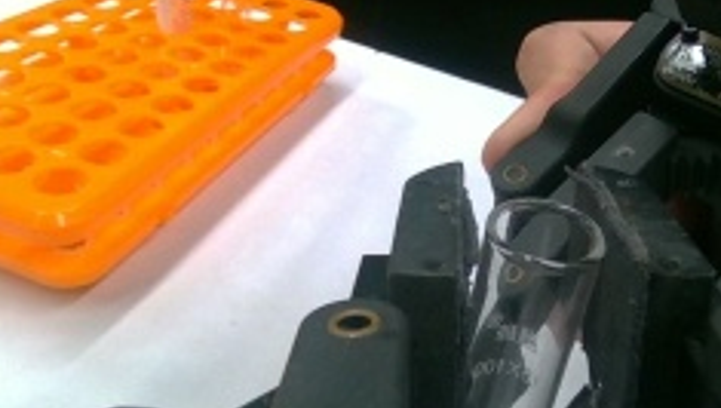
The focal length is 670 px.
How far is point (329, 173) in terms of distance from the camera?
1.195 ft

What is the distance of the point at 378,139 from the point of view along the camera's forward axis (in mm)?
396

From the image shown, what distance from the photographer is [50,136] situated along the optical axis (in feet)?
0.931

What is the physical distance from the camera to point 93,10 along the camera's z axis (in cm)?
36.9

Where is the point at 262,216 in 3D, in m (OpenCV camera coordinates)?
(-0.046, 0.006, 0.330)

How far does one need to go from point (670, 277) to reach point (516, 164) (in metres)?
0.055

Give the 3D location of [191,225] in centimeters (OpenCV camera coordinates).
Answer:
(-7.6, 1.0, 31.9)

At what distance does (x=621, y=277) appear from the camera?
0.079 m

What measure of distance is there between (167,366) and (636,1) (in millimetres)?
852

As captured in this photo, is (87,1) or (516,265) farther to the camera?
(87,1)

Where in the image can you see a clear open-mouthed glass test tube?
[529,311]

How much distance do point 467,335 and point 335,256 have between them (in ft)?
0.758

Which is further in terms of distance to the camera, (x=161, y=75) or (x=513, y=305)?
(x=161, y=75)

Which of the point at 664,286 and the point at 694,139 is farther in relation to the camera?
the point at 694,139

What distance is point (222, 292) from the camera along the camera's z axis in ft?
0.945

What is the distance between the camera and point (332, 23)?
0.405 meters

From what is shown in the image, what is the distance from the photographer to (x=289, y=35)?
381mm

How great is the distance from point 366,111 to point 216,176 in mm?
124
